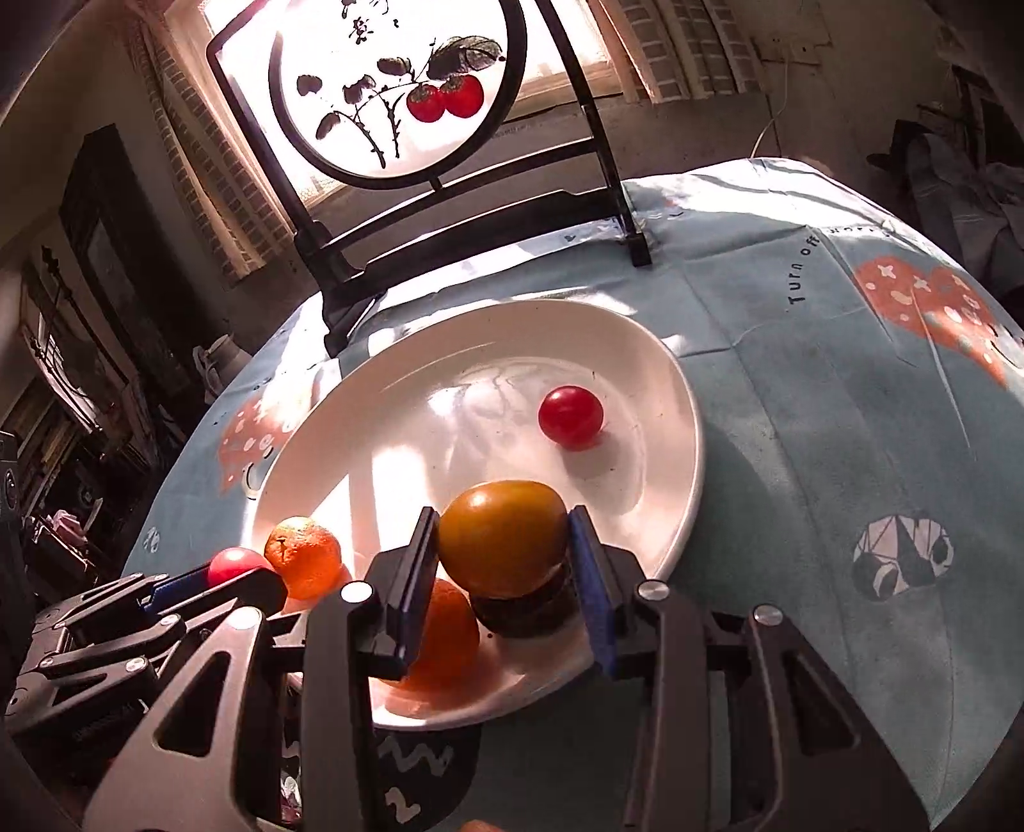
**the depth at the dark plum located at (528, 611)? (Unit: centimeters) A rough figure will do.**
12 cm

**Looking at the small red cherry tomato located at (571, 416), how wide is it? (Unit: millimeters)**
31 mm

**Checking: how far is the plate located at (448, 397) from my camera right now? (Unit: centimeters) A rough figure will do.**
26 cm

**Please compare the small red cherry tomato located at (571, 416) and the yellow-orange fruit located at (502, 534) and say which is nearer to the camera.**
the yellow-orange fruit

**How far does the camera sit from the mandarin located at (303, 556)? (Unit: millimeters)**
163 mm

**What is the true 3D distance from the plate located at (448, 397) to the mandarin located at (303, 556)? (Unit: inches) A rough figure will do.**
5 in

